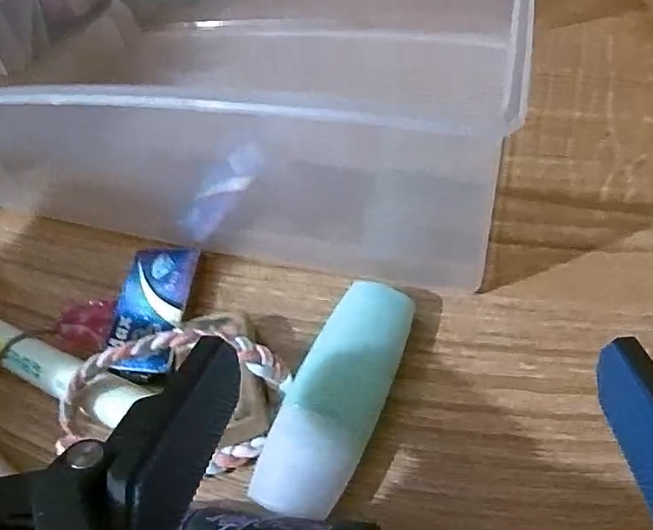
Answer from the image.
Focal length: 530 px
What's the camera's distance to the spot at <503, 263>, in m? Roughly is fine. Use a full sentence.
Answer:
From the viewpoint of this photo, the spot at <503, 263> is 0.16 meters away.
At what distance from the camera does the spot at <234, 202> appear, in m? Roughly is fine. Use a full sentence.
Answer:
From the lens, the spot at <234, 202> is about 0.16 meters away.
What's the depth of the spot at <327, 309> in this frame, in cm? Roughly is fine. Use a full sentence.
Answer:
The spot at <327, 309> appears at a camera distance of 17 centimeters.
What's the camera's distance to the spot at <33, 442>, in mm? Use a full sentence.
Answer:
The camera sees the spot at <33, 442> at a depth of 159 millimeters.
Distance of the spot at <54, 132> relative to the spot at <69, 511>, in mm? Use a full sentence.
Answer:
The segment joining the spot at <69, 511> and the spot at <54, 132> has a length of 130 millimeters.
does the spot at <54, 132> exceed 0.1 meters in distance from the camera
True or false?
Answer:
True.
